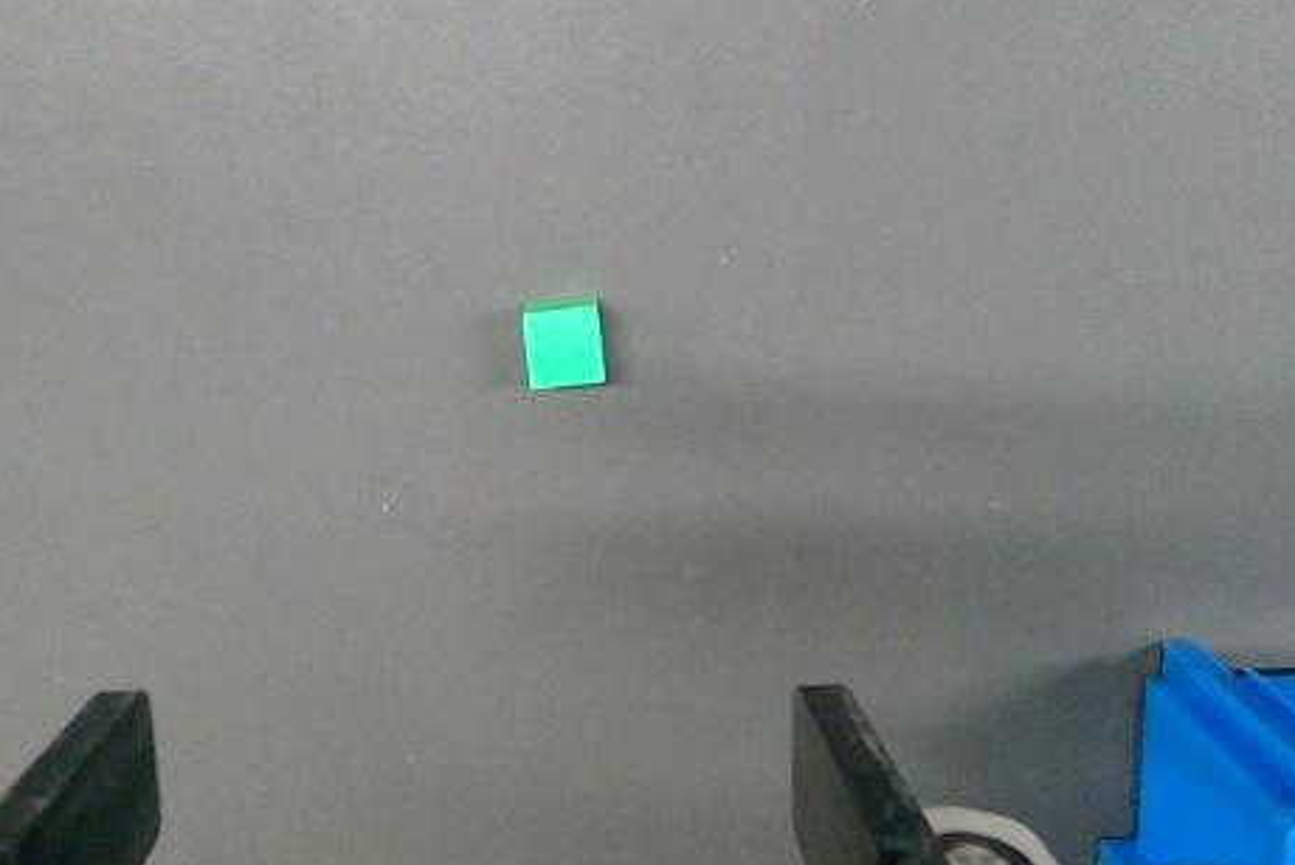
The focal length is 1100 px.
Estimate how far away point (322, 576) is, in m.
0.566
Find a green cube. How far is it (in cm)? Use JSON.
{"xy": [564, 345], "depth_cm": 51.0}
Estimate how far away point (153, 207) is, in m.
0.531
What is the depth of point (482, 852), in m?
0.595
